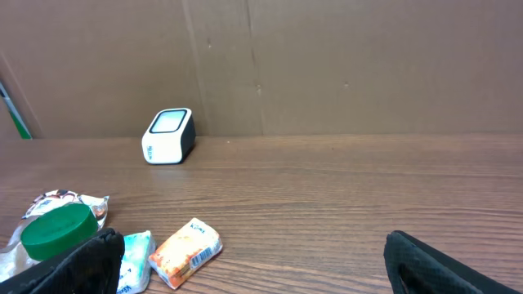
the teal snack packet at pixel (140, 245) offset from gripper (L/R) ... left 14.4 centimeters
the green-lidded jar at pixel (66, 225) left or right of hand ... left
Image vertical correction to aim the fingers at the teal snack packet at pixel (140, 245) ... down
tool tip to the green-lidded jar at pixel (66, 225) along axis ... 14.8 centimeters
measured depth of the teal snack packet at pixel (140, 245) ... 32.0 centimeters
